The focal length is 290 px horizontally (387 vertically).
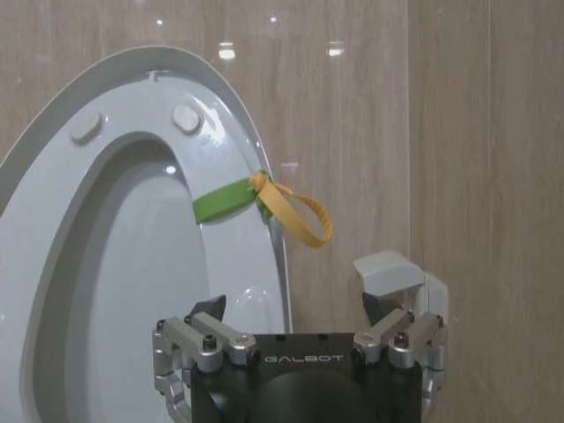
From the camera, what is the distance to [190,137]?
357mm

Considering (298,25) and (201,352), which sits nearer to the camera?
(201,352)

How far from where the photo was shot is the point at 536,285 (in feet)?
1.14

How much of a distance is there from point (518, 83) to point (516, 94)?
0.01 m

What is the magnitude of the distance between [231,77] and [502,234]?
0.56 meters

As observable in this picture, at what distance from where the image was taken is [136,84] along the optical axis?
388 millimetres

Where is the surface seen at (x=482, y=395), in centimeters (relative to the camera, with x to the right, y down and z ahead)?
(31.2, 21.1, 44.2)

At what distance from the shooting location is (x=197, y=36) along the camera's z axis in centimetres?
64.0

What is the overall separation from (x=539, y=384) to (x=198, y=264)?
0.44 meters

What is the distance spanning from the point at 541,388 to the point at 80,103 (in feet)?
2.14

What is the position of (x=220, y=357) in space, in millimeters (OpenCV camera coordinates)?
(-27, 46, 124)

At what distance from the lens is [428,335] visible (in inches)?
5.62

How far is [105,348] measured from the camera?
1.229ft

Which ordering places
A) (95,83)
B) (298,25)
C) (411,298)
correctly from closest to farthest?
(95,83), (411,298), (298,25)

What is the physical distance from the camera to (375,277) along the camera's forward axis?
0.55 meters

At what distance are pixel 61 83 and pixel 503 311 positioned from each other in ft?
2.97

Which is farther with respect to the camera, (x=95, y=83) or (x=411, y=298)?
(x=411, y=298)

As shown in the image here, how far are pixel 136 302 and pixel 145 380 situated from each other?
0.254 feet

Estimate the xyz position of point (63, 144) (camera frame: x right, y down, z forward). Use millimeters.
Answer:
(-278, -67, 362)

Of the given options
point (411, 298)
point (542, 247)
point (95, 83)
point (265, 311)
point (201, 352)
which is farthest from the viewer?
point (411, 298)

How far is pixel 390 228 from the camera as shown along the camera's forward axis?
26.75 inches

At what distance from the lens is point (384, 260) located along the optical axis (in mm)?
594
